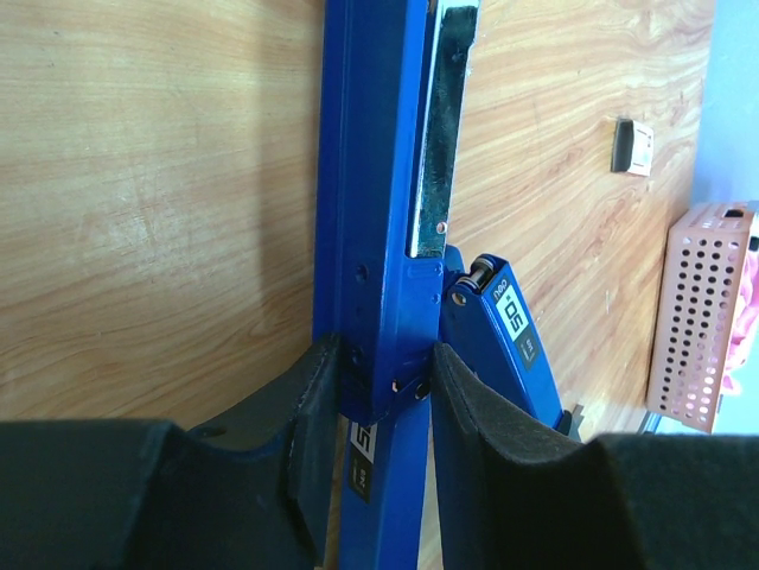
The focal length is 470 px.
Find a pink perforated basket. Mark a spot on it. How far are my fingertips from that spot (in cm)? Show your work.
Where the fingertips would meet: pixel (384, 347), depth ≈ 14.9 cm
Pink perforated basket: pixel (707, 244), depth ≈ 55.0 cm
Ahead = object depth − fingertip depth = 55.0 − 14.9 = 40.1 cm
Right of the fingertips ≈ 38.6 cm
Down from the fingertips ≈ -7.3 cm
Total distance = √(ahead² + right² + down²) = √(40.1² + 38.6² + (-7.3)²) = 56.1 cm
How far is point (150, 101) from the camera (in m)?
0.100
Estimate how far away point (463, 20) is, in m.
0.117
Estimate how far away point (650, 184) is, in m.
0.470
